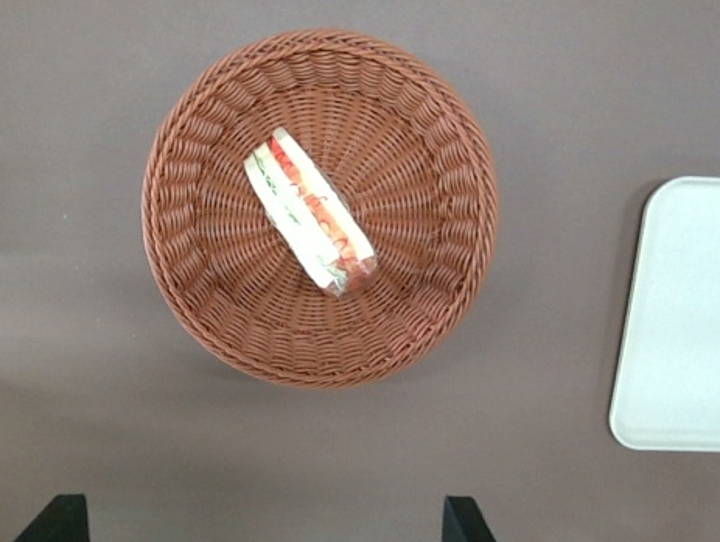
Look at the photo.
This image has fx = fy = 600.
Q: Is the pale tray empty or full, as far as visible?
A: Empty
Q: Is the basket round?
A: Yes, the basket is round.
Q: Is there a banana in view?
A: No, there isn't.
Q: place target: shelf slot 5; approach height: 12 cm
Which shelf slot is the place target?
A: The place target is shelf slot 5.
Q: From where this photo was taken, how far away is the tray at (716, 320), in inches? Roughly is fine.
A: 24 in
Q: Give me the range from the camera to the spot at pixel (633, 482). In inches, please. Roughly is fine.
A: 25 in
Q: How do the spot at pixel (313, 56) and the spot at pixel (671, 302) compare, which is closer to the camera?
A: the spot at pixel (313, 56)
